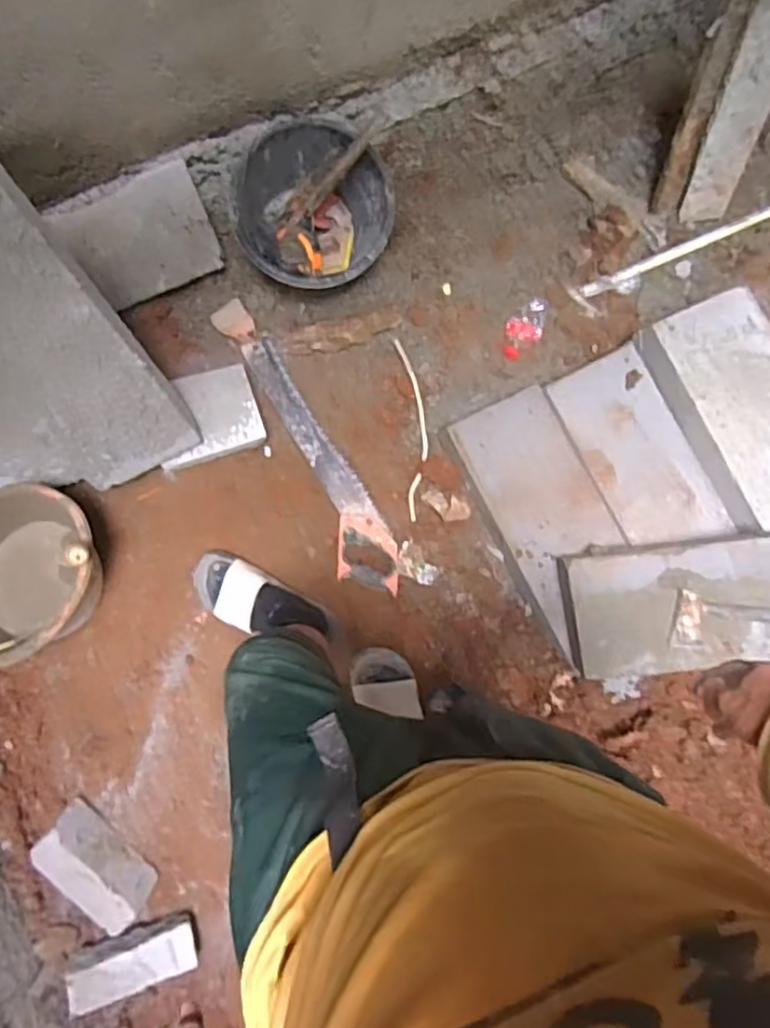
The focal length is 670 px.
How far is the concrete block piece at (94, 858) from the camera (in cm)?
113.0
